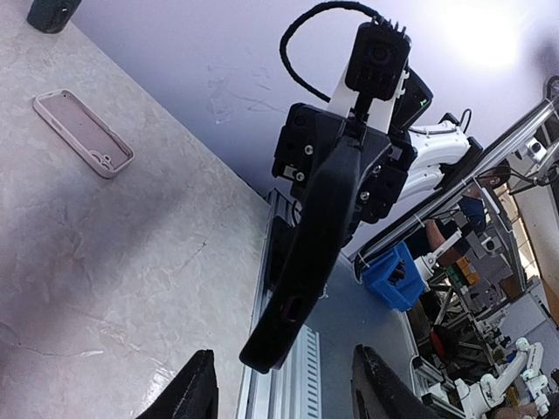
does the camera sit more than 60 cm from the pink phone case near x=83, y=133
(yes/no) no
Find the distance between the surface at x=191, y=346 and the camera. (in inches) 10.8
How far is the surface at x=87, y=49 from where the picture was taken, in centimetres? 44.8
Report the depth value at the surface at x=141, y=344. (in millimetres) 235
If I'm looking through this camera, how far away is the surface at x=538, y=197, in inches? 132.4
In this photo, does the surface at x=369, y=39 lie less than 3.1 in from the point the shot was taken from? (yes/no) no
